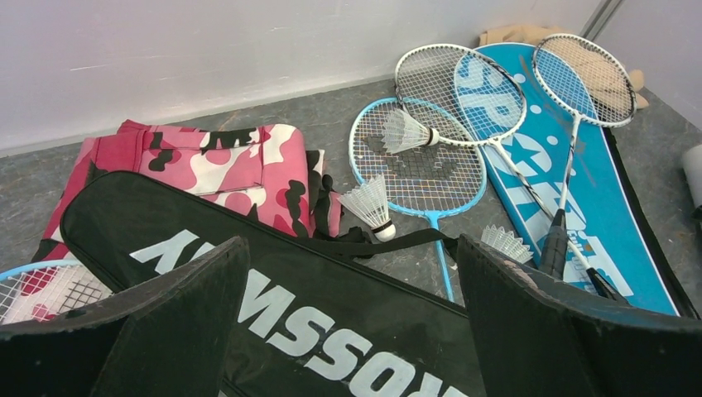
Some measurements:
(1) To get the black racket handle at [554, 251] out of the picture by the longest sideways route, do I slide it right or left?
Solution: left
(2) A hand reaching in from which edge of the photo is more likely to knock the black racket handle, left or right?
Solution: right
(3) From the camera's perspective, should a hand pushing the white feather shuttlecock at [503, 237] sideways toward the gripper start on its left or right side?
Solution: right
(4) Which direction, right or left, would a camera pan that heads toward the white feather shuttlecock?
Solution: right
